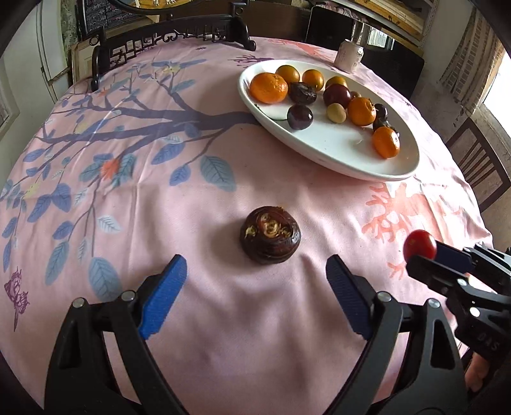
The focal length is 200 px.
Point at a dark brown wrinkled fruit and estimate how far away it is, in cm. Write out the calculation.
Pixel: (270, 235)
Edges: (248, 215), (290, 256)
Span in pixels = √((290 − 248)² + (256 − 215)²) = 59 px
Real span ≈ 3.8 cm
Distance = focal length × real span / span in pixels = 200 × 3.8 / 59 = 12.9 cm
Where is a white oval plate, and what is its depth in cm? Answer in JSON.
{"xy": [341, 147], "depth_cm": 19.6}
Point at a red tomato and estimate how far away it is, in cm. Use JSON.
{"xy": [419, 242], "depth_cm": 10.4}
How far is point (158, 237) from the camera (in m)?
0.13
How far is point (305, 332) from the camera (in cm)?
10.6
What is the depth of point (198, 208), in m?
0.14
